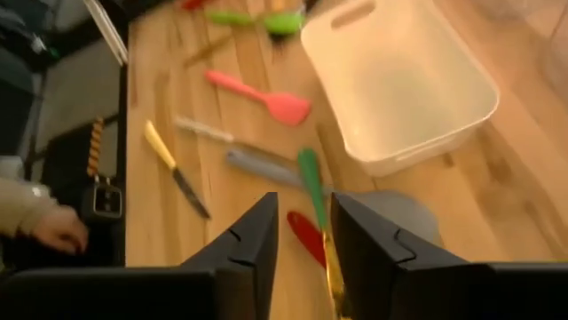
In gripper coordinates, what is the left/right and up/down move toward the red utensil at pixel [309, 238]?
Right: 1.9 centimeters; down: 14.6 centimeters.
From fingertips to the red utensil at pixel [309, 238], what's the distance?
23.3 centimeters.
